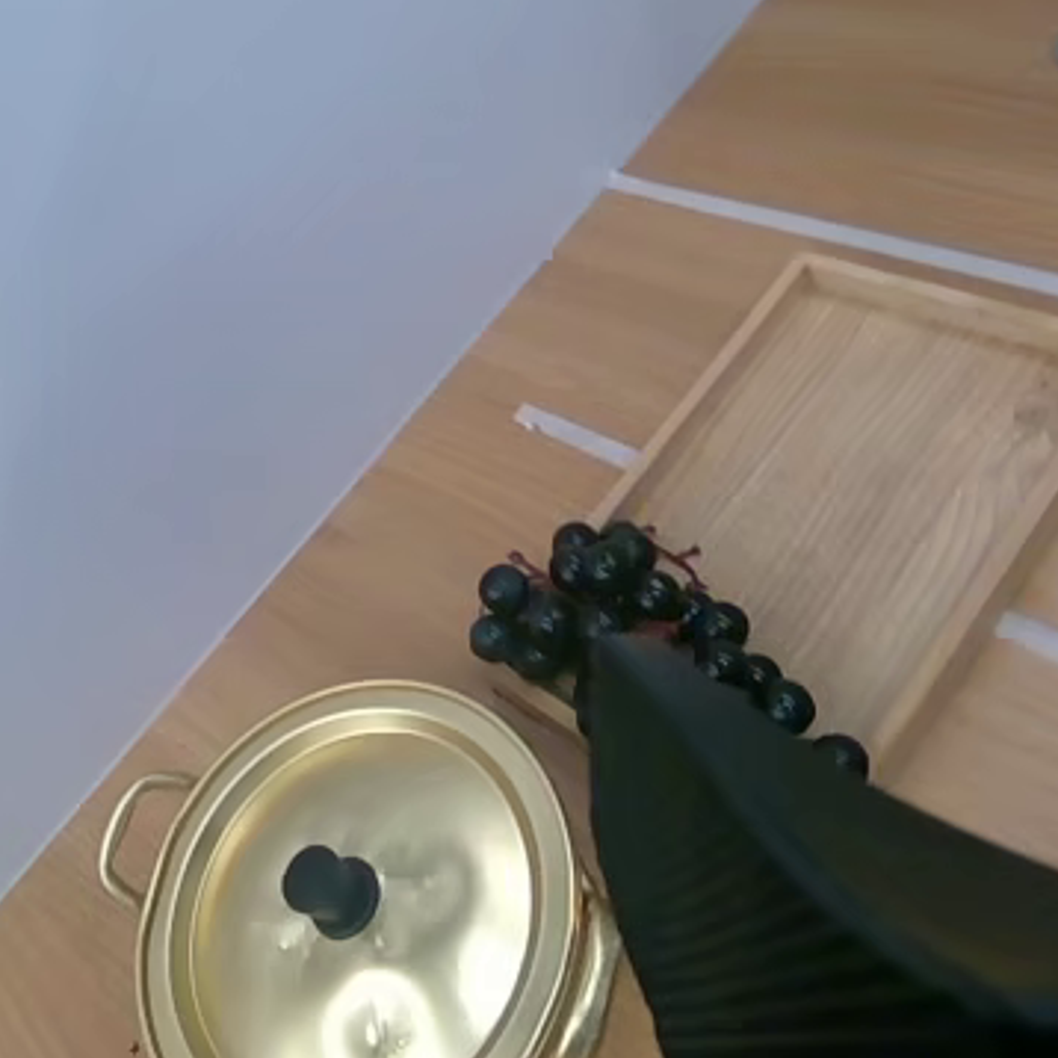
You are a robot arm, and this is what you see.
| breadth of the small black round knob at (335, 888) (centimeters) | 3 |
